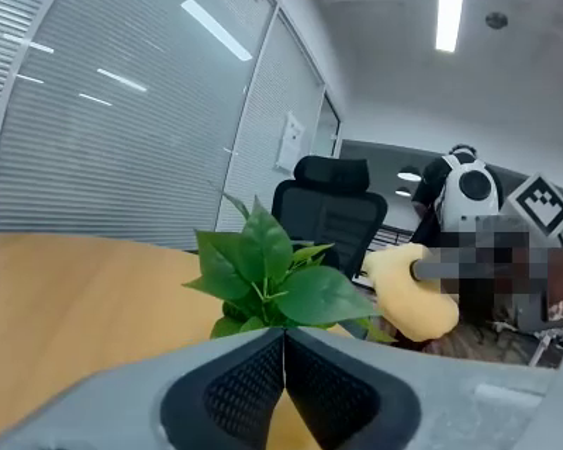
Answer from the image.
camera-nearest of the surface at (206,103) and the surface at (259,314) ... the surface at (259,314)
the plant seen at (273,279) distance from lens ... 19.8 centimeters
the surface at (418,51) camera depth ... 205.7 centimeters
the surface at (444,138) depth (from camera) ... 243.7 centimeters
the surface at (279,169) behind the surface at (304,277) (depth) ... 161.1 centimeters
